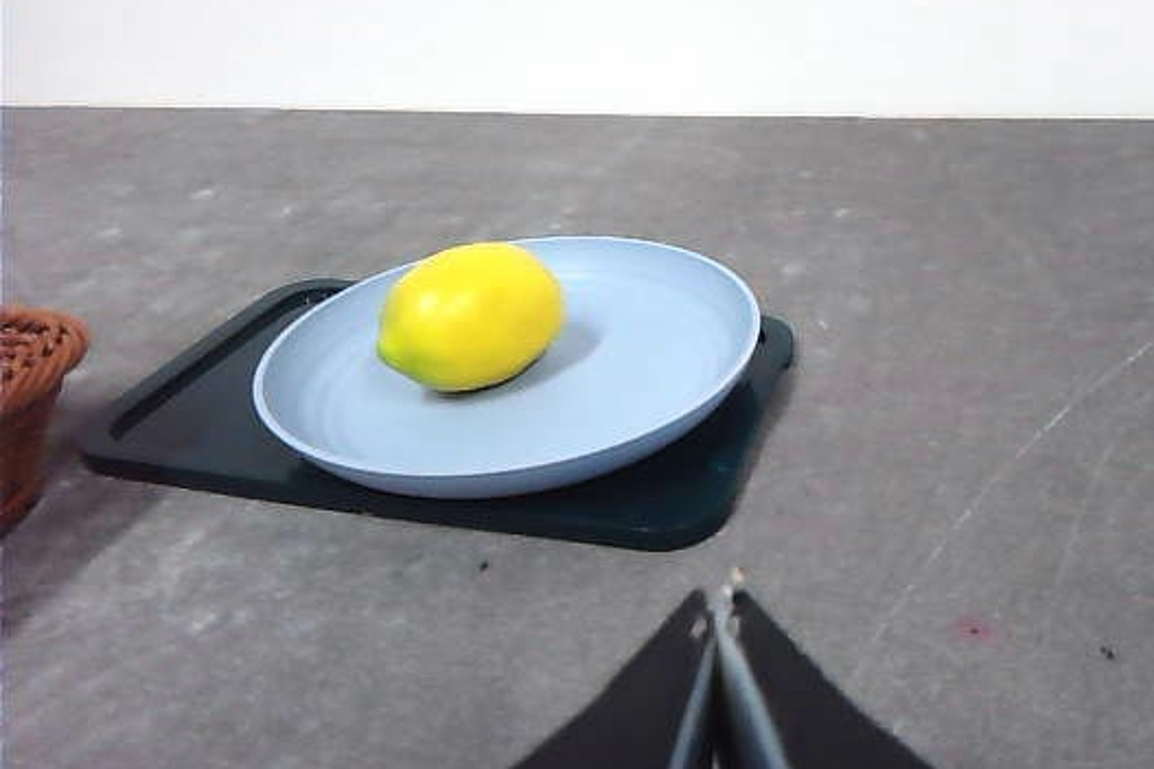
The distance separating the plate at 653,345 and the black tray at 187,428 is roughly 8 inches.
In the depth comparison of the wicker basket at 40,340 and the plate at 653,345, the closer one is the wicker basket.
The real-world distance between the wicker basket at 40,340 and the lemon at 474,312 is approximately 6 inches.
